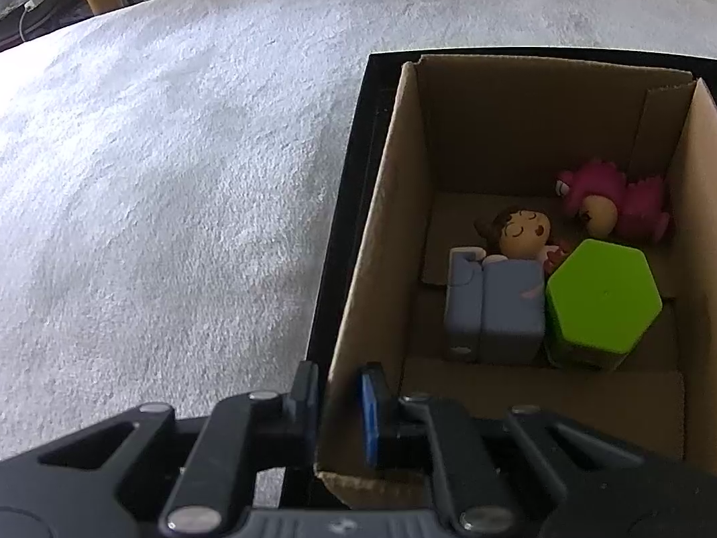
Query: To get to the grey block at (513, 308), what vertical direction in the photo does the pink toy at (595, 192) need to move in?
Result: down
Query: If the robot picked up the pink toy, which horizontal direction would it need to carry it to reach the cardboard box at (483, 132)?
Result: left
Query: Toward the green hexagon block at (602, 295), how far does the cardboard box at (483, 132) need to go in each camera direction: left/right, up/down, forward/back? Use cm. Roughly is fine. Positive means right and down and forward.
Result: [3, 8, -7]
